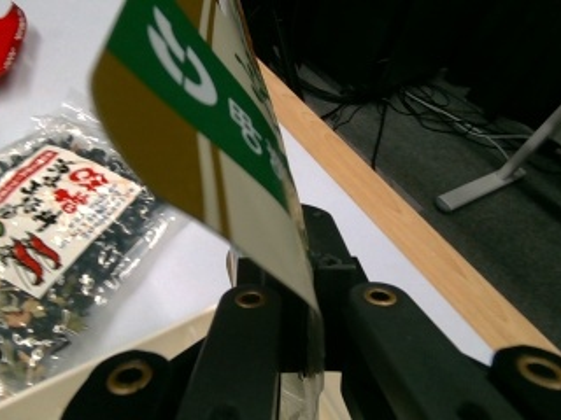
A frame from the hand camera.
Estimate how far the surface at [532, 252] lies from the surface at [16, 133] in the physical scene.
About 1556 millimetres.
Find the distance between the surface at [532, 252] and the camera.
About 1386 millimetres.
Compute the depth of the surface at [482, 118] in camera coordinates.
About 1900 millimetres.
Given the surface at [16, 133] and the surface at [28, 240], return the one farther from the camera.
The surface at [16, 133].
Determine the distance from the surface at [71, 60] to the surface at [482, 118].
About 1929 millimetres.
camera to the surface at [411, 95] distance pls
About 1892 millimetres.
